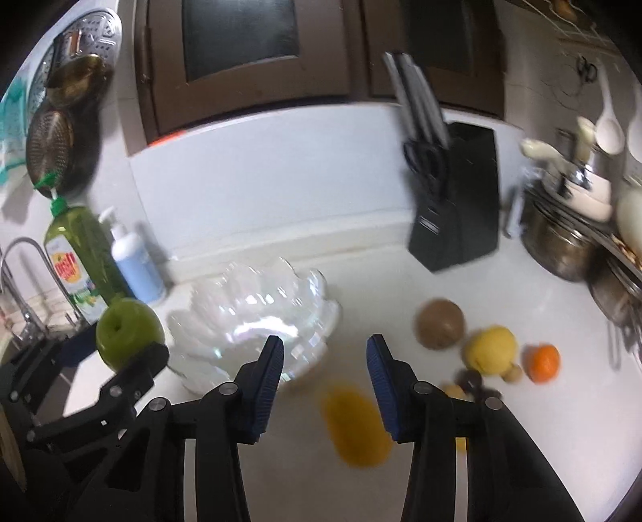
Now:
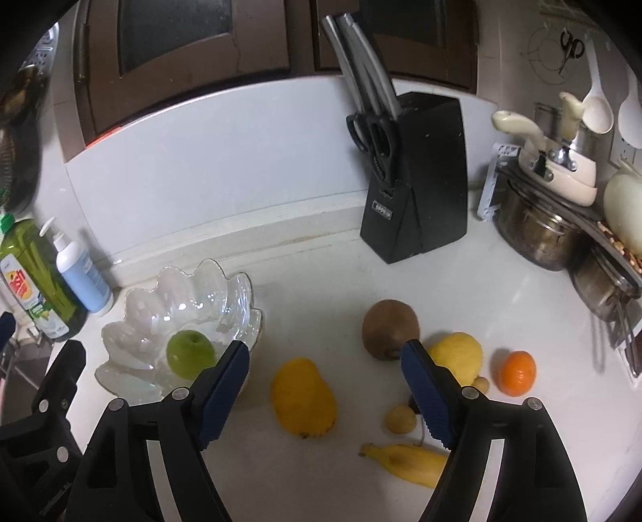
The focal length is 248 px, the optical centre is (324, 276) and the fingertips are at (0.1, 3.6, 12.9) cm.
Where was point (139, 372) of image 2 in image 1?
[206, 358]
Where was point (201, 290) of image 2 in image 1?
[270, 285]
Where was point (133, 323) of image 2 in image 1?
[200, 312]
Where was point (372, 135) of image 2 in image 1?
[424, 160]
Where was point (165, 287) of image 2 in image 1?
[233, 282]
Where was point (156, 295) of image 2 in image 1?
[222, 289]
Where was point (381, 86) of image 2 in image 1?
[435, 119]
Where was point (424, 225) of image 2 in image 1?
[465, 239]
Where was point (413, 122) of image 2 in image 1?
[459, 150]
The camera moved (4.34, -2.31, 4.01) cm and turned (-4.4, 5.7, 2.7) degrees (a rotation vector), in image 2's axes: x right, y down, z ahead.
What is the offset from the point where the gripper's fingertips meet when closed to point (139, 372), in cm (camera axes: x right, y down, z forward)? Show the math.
Match in image 1: (206, 358)
Lens distortion: too large to triangulate
Depth by eye ≈ 20.1 cm
Right of the camera ≈ -20.4 cm
Down from the camera ≈ 10.5 cm
Offset = (right, down, depth) - fingertips = (-20.4, 10.5, 20.1) - (0.1, 3.6, 12.9) = (-20.5, 6.9, 7.2) cm
Between the fingers? no
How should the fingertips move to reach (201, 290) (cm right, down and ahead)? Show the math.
Match in image 1: (270, 285)
Lens distortion: too large to triangulate
Depth by eye ≈ 27.1 cm
Right of the camera ≈ -14.8 cm
Down from the camera ≈ 1.7 cm
Offset = (right, down, depth) - fingertips = (-14.8, 1.7, 27.1) - (0.1, 3.6, 12.9) = (-14.9, -1.9, 14.2) cm
Between the fingers? no
